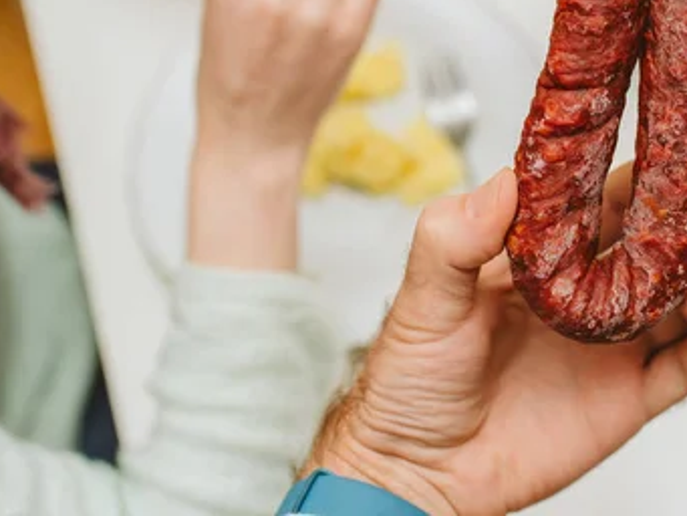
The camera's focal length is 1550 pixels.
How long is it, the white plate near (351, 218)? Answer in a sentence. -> At its longest, the white plate near (351, 218) measures roughly 24.2 cm.
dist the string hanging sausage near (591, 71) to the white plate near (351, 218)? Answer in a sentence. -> The straight-line distance between the string hanging sausage near (591, 71) and the white plate near (351, 218) is 31.7 cm.
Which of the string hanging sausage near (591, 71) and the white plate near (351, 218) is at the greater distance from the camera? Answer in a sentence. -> Between the string hanging sausage near (591, 71) and the white plate near (351, 218), the one lying at greater depth is the white plate.
